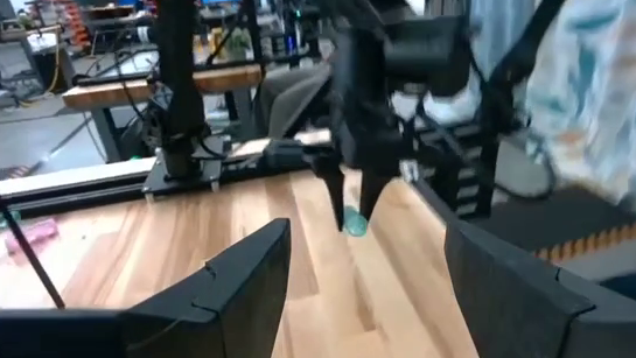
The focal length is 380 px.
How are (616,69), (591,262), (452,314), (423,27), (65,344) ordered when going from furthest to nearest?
(616,69)
(591,262)
(452,314)
(423,27)
(65,344)

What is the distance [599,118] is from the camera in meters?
2.047

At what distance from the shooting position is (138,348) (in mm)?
40

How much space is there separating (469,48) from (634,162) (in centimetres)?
218.3

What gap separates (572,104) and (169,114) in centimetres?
243.2

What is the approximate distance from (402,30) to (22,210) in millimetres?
665

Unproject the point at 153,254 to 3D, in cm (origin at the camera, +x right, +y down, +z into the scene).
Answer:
(-21.8, 10.1, 51.6)

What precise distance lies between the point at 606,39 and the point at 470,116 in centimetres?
184.4

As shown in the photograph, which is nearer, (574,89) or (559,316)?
(559,316)

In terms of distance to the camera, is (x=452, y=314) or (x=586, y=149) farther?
(x=586, y=149)

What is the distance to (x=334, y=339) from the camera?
362mm

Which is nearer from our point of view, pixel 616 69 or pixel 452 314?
pixel 452 314

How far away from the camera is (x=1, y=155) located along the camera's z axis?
309.9cm

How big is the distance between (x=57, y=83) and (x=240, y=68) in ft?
13.777

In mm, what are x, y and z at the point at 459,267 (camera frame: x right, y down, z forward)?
(36, 23, 94)

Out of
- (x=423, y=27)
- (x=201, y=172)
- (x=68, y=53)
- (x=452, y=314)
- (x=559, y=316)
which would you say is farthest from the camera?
(x=68, y=53)

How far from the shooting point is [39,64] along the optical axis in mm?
4491

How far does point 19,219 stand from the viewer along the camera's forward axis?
64.1cm

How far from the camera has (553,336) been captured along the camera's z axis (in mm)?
60

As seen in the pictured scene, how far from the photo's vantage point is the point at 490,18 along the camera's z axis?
256.3 cm

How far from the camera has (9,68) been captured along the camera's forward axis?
4.440 meters

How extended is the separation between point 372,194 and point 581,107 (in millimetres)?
2379

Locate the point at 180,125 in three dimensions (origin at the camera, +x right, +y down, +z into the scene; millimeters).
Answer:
(-222, -87, 624)
